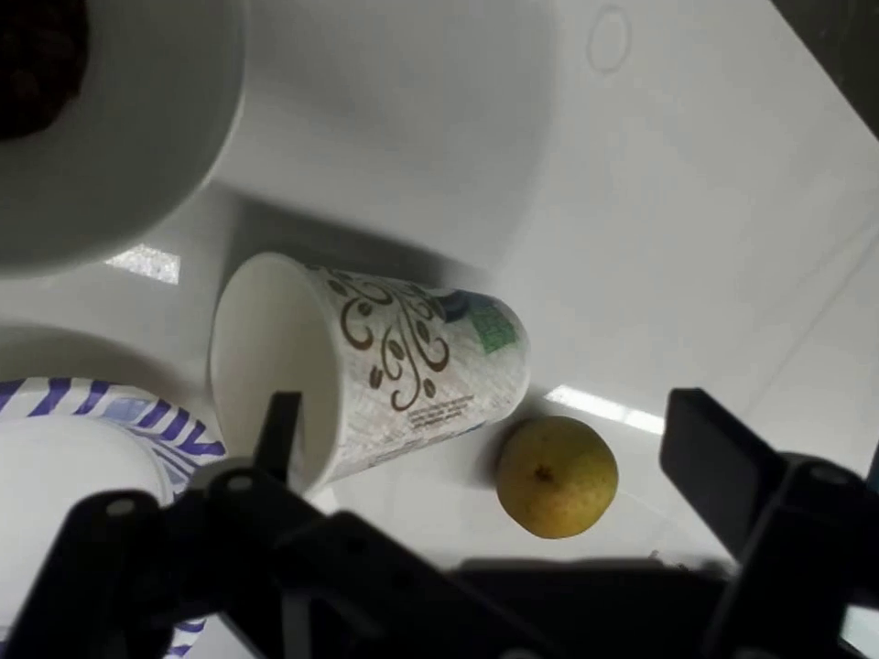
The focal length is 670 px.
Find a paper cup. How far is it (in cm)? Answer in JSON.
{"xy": [419, 365], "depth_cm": 23.5}
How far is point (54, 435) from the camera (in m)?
0.251
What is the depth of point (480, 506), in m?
0.397
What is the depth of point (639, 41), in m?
0.327
